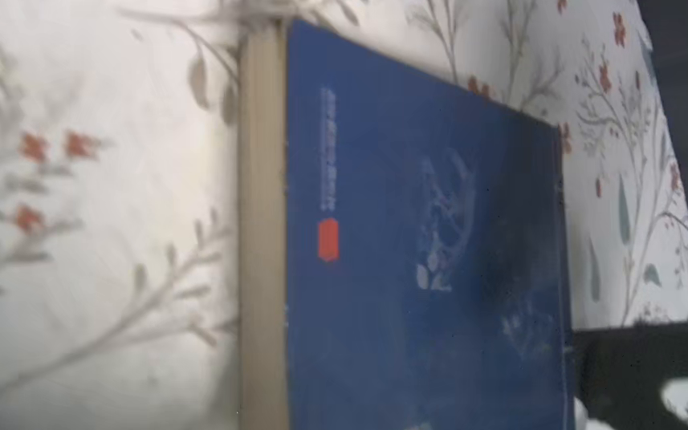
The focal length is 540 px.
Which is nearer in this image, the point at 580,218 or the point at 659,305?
the point at 580,218

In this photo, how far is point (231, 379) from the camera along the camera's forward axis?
0.100m

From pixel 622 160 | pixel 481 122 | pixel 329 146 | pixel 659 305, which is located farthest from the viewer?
pixel 659 305

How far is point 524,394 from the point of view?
161 millimetres

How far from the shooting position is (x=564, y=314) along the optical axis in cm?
18.6

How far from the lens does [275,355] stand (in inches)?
3.79

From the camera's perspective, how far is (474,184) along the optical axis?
0.488 feet

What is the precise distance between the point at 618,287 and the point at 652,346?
0.437ft

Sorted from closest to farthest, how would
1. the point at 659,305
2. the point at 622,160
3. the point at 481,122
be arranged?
1. the point at 481,122
2. the point at 622,160
3. the point at 659,305

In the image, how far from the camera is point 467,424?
13.7cm

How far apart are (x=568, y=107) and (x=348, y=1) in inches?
5.12

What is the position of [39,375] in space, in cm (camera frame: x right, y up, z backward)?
(-4.5, -2.2, -7.5)

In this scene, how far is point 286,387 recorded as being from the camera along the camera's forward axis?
0.311 feet

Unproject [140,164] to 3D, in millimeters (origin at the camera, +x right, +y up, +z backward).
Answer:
(-35, 8, -89)

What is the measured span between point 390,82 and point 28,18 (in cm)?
7.5

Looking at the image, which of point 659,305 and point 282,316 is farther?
point 659,305

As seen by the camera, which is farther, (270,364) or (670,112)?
(670,112)

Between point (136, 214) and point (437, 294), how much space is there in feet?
0.241

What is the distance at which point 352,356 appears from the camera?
0.107 meters

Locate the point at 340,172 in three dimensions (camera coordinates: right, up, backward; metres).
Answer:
(-0.001, 0.008, -0.109)

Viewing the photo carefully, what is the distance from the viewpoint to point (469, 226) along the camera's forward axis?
0.145 m

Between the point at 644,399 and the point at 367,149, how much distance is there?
0.082 meters
